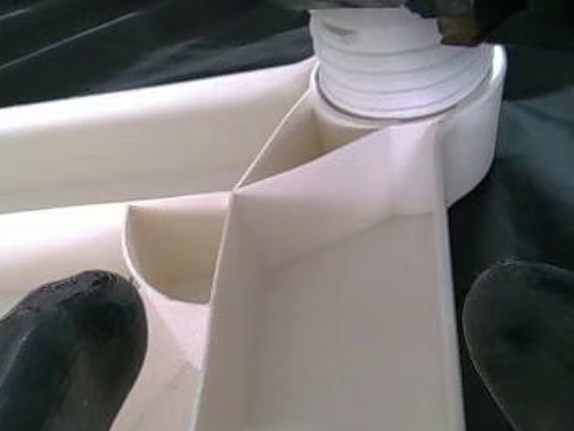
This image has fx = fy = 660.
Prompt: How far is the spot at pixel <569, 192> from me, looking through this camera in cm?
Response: 22.1 cm

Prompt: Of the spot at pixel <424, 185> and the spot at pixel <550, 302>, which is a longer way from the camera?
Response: the spot at pixel <424, 185>

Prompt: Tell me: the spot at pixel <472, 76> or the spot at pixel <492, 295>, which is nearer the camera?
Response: the spot at pixel <492, 295>

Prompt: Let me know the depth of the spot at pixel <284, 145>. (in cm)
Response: 20.5 cm

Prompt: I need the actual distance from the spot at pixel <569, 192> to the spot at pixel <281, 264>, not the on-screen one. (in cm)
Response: 10.0 cm

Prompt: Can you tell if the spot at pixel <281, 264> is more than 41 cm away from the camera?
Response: no

